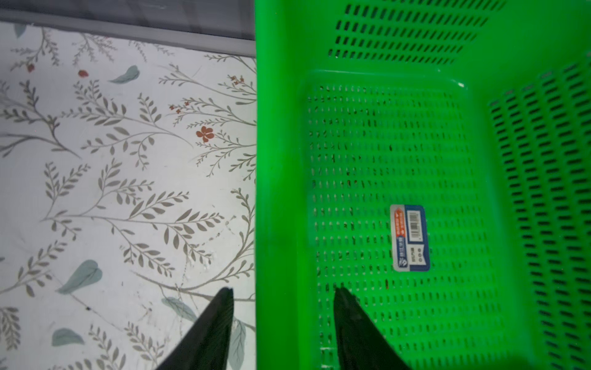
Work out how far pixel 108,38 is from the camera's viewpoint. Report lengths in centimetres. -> About 20.1 centimetres
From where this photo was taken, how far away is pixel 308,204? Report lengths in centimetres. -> About 18.6 centimetres
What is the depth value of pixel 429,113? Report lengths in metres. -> About 0.215 metres
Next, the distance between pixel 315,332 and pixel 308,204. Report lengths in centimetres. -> About 9.6 centimetres
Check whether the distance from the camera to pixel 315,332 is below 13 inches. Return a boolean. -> True
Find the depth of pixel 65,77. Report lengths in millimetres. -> About 190 millimetres
